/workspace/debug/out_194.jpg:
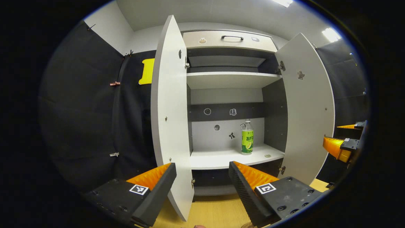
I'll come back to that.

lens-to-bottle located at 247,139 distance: 53.1cm.
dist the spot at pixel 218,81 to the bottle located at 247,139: 38.1cm.
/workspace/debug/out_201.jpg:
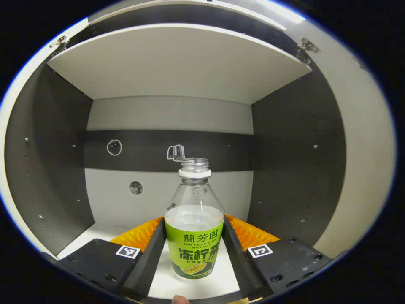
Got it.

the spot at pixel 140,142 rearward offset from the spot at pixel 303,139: 11.0cm.
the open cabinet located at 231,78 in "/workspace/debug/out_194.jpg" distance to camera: 52.1cm.
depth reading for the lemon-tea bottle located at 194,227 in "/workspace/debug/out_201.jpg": 10.4cm.
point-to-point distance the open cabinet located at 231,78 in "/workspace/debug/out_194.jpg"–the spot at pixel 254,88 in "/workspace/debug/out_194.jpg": 29.1cm.
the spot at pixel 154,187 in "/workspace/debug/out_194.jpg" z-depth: 7.6cm.
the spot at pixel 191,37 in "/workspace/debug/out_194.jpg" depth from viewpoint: 43.5cm.
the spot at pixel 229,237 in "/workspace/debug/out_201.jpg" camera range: 10.0cm.
